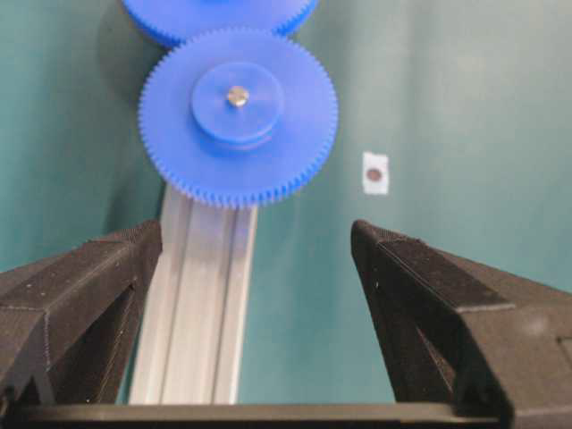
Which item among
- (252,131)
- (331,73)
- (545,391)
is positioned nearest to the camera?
(545,391)

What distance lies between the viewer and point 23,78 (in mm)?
444

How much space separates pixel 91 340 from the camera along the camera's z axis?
13.3 centimetres

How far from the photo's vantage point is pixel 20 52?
45.5 cm

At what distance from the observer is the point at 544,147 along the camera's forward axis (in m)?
0.43

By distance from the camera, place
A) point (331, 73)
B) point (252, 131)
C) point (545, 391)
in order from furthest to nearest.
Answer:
point (331, 73) > point (252, 131) > point (545, 391)

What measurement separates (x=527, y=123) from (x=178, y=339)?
30.7 cm

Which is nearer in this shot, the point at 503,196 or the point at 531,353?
the point at 531,353

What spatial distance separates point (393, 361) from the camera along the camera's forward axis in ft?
0.43

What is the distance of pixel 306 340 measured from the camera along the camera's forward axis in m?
0.37

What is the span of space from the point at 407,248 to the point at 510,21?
42.8 cm

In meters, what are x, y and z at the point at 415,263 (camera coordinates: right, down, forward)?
(0.030, 0.011, 0.120)

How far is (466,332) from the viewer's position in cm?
9.1

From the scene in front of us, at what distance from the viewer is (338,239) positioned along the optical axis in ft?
1.30

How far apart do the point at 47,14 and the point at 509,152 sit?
38.8 cm

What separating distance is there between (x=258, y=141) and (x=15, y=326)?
0.27 meters

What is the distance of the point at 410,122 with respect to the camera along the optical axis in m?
0.43

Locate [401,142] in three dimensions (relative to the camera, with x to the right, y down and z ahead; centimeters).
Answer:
(9.5, -5.1, 42.7)

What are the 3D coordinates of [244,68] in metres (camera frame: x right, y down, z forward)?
(-0.020, -0.091, 0.362)

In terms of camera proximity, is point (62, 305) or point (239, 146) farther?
point (239, 146)

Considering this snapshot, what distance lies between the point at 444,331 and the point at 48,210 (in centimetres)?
35.2

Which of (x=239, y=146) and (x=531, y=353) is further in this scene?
(x=239, y=146)

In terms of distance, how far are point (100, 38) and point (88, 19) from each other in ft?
0.08
